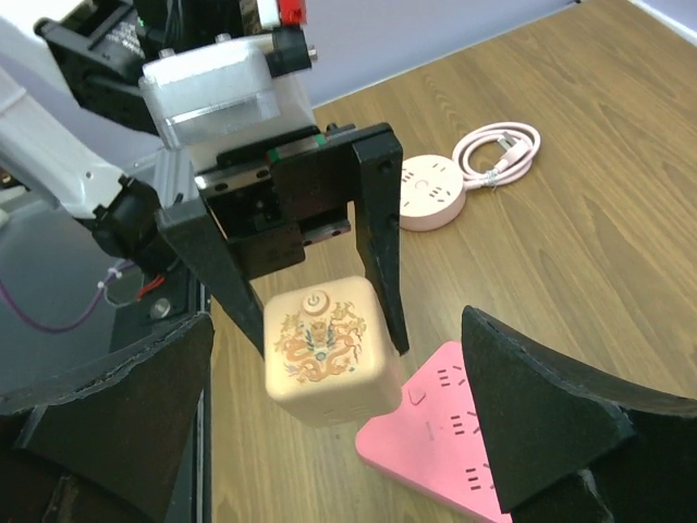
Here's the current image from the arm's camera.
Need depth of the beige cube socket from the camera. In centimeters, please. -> 19.0
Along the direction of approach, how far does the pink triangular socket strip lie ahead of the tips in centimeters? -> 2.9
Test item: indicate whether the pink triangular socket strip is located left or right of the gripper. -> right
